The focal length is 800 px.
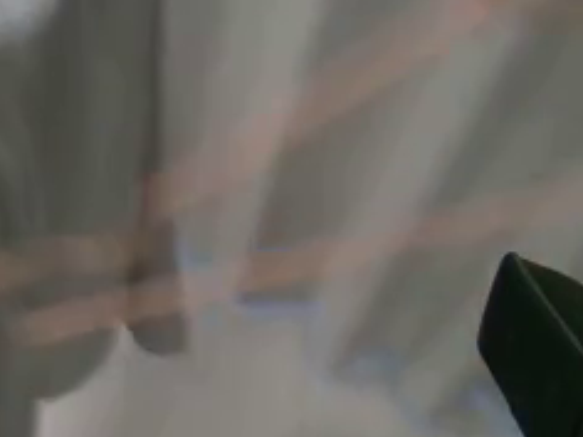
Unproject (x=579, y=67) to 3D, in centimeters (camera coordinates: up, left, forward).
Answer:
(14.9, -28.2, 89.7)

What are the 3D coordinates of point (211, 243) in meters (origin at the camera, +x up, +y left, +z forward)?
(-0.041, 0.138, 1.355)

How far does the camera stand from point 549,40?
886mm

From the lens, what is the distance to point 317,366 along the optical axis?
4.330 ft

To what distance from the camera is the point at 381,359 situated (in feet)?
4.365

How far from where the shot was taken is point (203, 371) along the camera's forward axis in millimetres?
1262

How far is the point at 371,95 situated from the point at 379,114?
1.21 inches

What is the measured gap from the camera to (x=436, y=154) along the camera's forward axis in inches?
40.19

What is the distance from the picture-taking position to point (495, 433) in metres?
1.348

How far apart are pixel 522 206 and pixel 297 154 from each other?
28.0 cm

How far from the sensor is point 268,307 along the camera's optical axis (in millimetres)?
1371

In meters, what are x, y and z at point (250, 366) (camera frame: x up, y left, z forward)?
(-0.239, 0.067, 1.293)

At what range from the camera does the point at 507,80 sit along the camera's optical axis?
3.052 feet

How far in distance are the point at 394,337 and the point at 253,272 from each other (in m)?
0.237

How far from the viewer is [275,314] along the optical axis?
1367 millimetres
